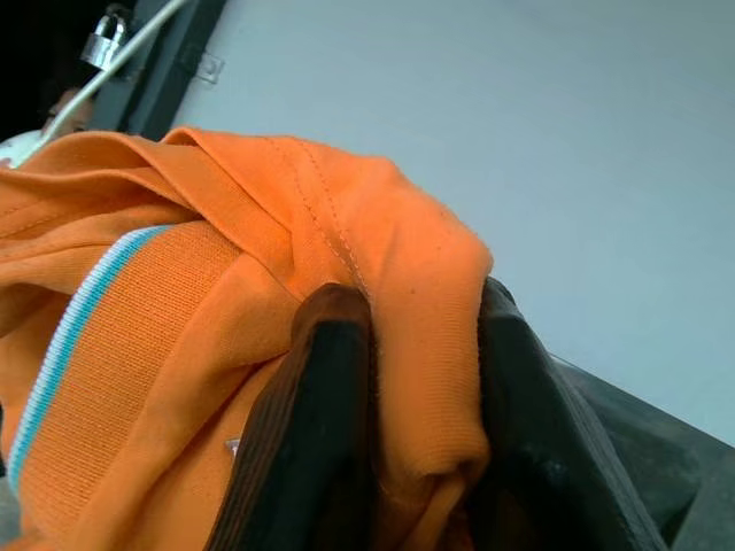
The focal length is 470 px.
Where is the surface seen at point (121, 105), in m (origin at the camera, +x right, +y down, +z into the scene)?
(-0.356, -0.237, 0.665)

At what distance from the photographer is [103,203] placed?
0.363 feet

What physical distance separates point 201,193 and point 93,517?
0.213 ft

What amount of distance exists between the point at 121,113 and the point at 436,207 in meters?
0.71

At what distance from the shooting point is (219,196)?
0.10 meters

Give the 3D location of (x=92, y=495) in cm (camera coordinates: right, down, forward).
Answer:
(-4.9, 4.0, 8.2)

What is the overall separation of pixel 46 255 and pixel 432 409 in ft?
0.29

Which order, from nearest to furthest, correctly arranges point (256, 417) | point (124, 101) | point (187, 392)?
point (256, 417)
point (187, 392)
point (124, 101)

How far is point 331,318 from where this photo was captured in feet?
0.23

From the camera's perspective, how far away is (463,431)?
60 millimetres

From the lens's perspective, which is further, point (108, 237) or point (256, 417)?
point (108, 237)

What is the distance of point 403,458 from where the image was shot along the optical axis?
0.06 meters

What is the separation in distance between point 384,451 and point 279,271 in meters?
0.05

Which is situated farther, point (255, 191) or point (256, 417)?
point (255, 191)

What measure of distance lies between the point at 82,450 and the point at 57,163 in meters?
0.07

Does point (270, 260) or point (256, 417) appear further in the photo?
point (270, 260)

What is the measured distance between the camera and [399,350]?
6.9 centimetres

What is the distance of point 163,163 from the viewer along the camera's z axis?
10.6 cm

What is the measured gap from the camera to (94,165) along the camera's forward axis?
0.12 m

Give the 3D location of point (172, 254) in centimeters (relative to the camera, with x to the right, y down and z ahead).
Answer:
(-4.2, -0.4, 9.9)

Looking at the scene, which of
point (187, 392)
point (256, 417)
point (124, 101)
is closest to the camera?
point (256, 417)

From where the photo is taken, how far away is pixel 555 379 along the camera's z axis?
6.0cm

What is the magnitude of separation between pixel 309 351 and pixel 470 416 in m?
0.02
